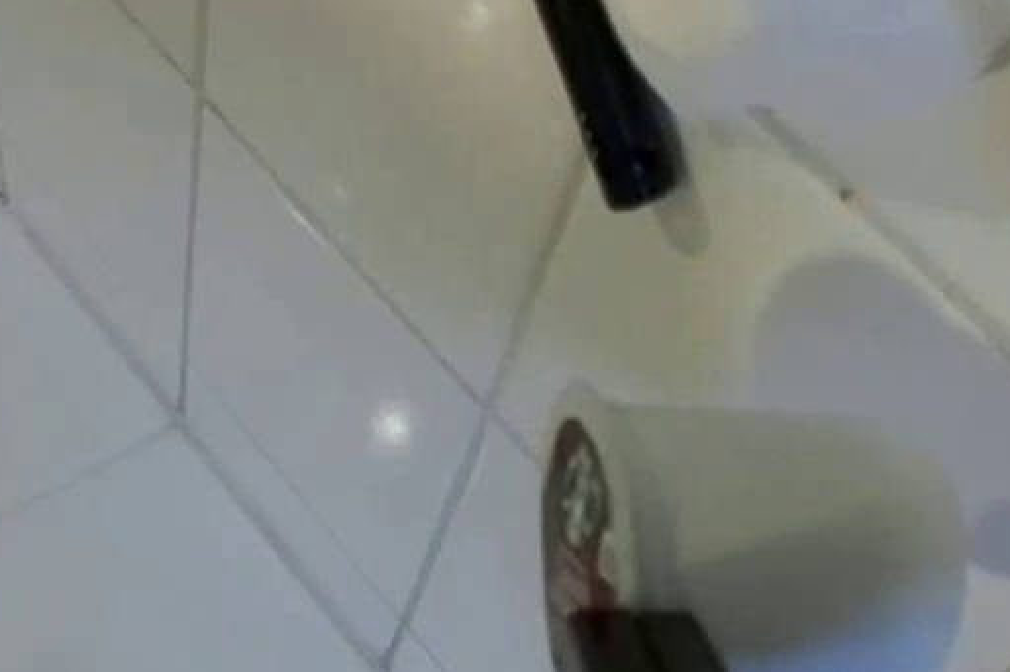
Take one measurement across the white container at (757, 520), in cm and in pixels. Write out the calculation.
True span ≈ 5.3 cm
Opposite edges: (544, 531), (964, 585)
Span in pixels = √((964 - 544)² + (585 - 531)²) = 423 px
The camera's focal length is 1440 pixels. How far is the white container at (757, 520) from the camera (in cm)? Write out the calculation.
Distance from the camera = focal length · true span / span in pixels = 1440 · 5.3 / 423 = 18.0 cm
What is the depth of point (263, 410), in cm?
41.2
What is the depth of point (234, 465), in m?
0.449
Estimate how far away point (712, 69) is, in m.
0.183
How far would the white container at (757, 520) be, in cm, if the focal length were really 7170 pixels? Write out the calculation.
Distance from the camera = focal length · true span / span in pixels = 7170 · 5.3 / 423 = 89.8 cm
